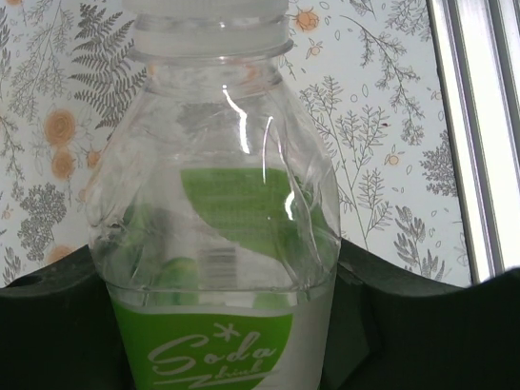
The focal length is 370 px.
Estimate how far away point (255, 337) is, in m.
0.076
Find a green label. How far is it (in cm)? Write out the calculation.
Location: (179, 352)
Opposite edges: (124, 347), (279, 357)
Apparent size = sqrt((279 - 124)^2 + (357 - 347)^2) = 155 px
Physical size ≈ 3.4 cm
Distance = focal length * physical size / apparent size = 370 * 3.4 / 155 = 8.1 cm
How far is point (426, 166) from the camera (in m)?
0.307
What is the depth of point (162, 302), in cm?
7.6
